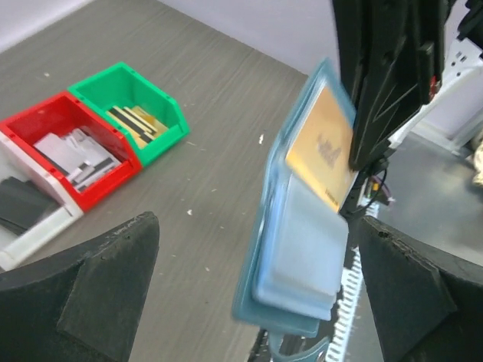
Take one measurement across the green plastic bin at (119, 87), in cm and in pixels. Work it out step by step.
Real size ≈ 18.4 cm
Edges: (99, 72), (171, 145)
Size in the image = sqrt((171 - 99)^2 + (145 - 72)^2) = 103 px
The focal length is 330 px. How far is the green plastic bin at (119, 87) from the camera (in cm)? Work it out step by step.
Distance from the camera = focal length * real size / size in the image = 330 * 18.4 / 103 = 59.0 cm
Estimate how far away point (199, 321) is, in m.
0.488
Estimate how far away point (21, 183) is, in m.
0.507
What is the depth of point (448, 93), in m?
0.521
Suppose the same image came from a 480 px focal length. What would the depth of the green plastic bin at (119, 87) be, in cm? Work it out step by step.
Distance from the camera = focal length * real size / size in the image = 480 * 18.4 / 103 = 85.7 cm
